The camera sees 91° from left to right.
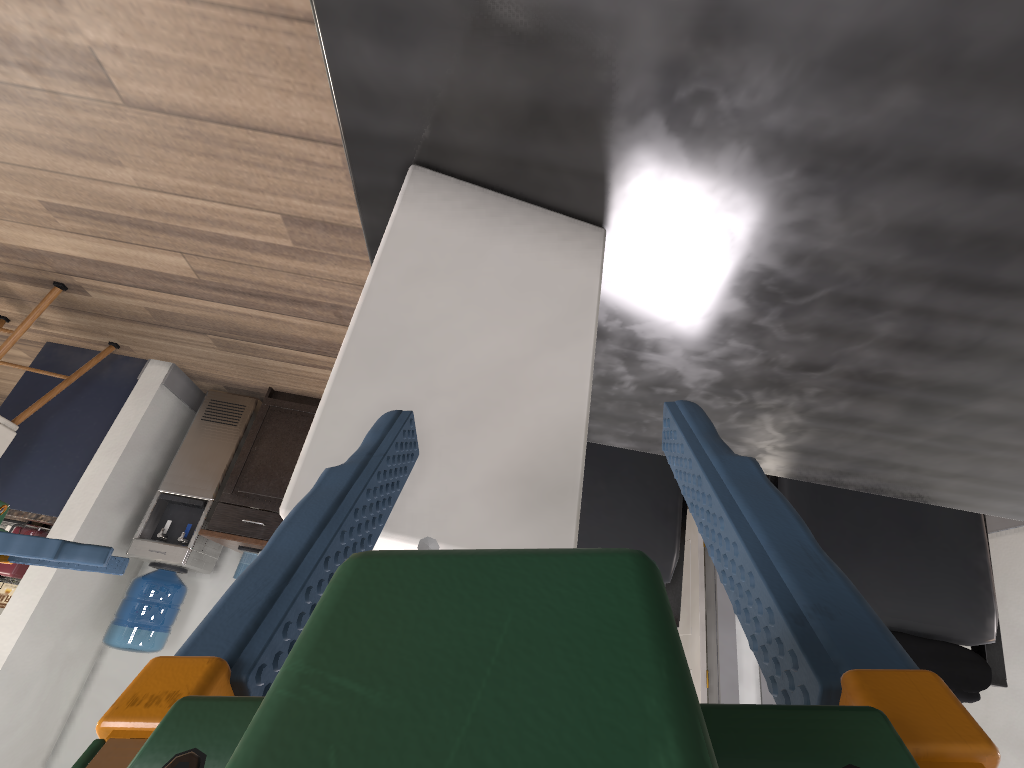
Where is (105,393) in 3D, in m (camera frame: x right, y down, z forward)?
(-2.165, 0.051, 2.695)

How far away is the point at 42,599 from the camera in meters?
2.225

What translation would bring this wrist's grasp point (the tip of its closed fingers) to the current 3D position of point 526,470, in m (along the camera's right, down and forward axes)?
(-0.002, 0.023, 0.054)

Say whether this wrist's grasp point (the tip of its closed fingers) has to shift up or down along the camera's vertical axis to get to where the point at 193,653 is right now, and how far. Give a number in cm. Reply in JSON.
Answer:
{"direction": "down", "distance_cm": 2.7}

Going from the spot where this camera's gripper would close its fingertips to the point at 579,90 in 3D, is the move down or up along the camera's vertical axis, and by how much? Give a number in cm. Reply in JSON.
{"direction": "up", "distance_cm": 15.0}

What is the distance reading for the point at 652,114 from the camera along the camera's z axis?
0.238 meters

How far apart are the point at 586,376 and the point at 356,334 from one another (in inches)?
4.38

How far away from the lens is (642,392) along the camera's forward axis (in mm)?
466

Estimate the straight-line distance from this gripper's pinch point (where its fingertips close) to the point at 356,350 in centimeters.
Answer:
10.0

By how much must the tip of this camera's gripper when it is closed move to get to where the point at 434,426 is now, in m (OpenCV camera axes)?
(-0.042, 0.004, 0.051)

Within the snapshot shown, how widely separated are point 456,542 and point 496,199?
0.620 feet

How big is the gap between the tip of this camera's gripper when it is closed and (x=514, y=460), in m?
0.058

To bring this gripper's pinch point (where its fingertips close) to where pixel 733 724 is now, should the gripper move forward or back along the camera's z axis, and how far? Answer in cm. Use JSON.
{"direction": "back", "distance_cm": 11.4}

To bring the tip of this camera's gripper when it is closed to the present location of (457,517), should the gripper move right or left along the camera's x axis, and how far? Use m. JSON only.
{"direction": "left", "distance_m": 0.030}

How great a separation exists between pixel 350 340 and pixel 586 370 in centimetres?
11.3

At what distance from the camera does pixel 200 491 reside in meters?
2.717

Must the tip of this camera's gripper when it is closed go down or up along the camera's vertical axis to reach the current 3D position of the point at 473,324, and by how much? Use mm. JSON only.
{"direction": "up", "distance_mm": 44}

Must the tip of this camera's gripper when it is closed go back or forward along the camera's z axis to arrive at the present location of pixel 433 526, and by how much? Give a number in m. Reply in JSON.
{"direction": "forward", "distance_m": 0.033}

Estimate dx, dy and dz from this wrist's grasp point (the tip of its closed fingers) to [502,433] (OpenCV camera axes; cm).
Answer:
(-1.3, 0.7, 5.8)

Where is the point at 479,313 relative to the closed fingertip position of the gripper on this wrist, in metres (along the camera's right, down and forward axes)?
(-0.024, -0.050, 0.083)
